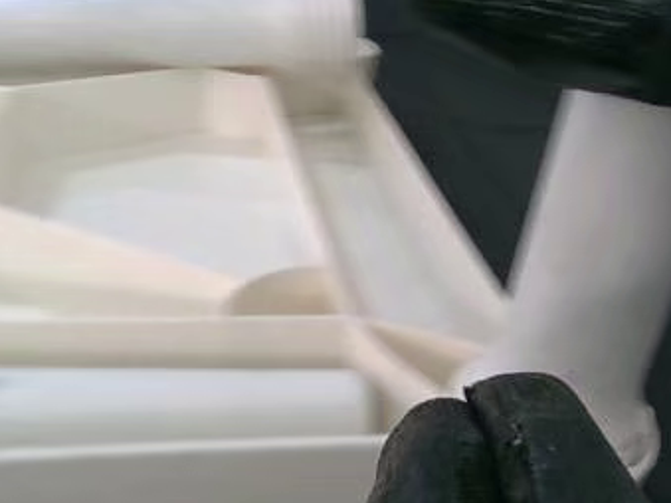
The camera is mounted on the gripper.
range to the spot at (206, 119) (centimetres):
37.3
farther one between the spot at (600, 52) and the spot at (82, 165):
spot at (82, 165)
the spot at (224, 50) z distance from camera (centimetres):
37.5
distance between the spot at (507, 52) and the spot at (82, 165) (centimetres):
24.7
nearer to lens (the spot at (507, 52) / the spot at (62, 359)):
spot at (507, 52)
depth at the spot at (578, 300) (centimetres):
17.0
